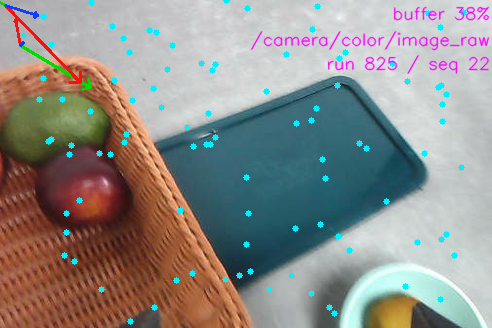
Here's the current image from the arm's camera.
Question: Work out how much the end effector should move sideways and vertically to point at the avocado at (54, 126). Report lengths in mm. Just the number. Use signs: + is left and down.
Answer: +178, -13

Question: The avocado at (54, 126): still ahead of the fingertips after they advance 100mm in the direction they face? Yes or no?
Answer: Yes.

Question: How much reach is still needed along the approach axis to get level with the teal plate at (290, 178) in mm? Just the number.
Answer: 314

